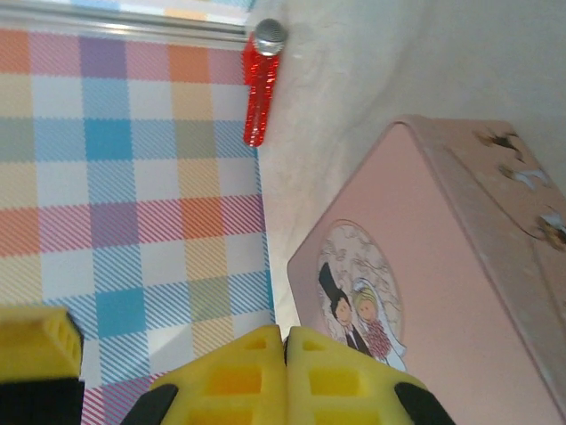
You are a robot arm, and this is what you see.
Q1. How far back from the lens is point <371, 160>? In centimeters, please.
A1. 23.3 centimeters

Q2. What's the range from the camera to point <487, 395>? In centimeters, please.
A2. 16.3 centimeters

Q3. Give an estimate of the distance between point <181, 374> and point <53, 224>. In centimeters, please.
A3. 72.3 centimeters

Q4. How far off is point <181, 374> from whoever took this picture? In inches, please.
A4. 2.7 inches

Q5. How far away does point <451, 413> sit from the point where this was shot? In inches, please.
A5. 7.3 inches

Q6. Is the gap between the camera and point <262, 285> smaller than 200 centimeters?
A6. yes

